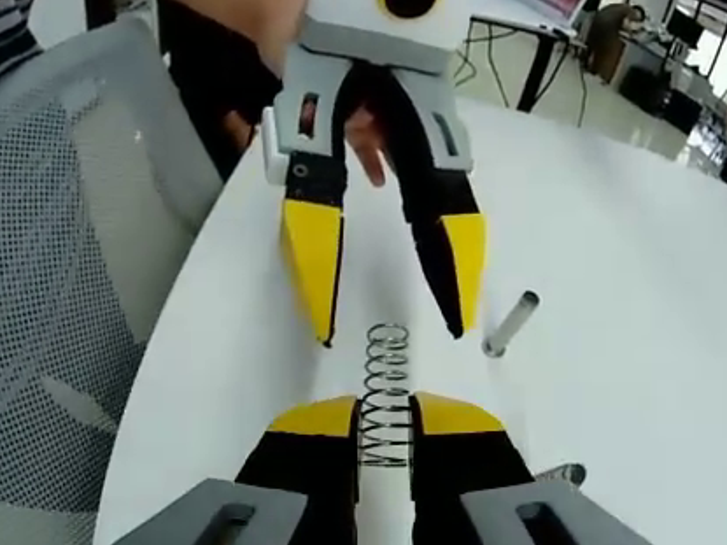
Operator: Distance of the point at (657, 174) from the lens? A rough figure will do. Tell me briefly.
Robot: About 47 cm.
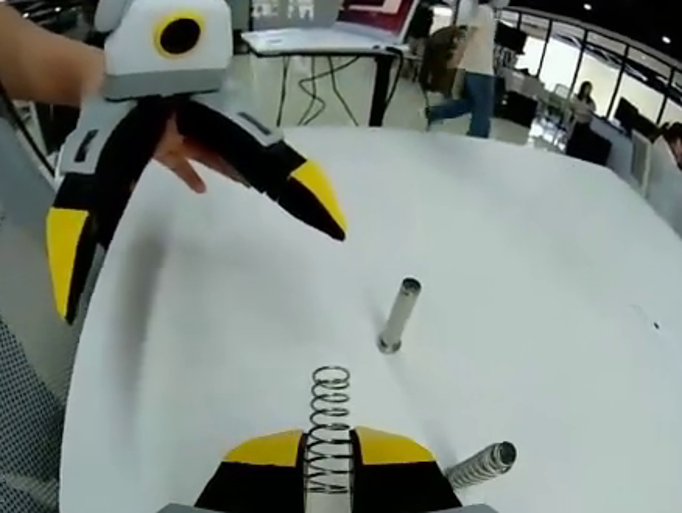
Operator: Distance of the point at (91, 137) from the lens? A rough figure will do. Tell me briefly.
Robot: About 12 cm.
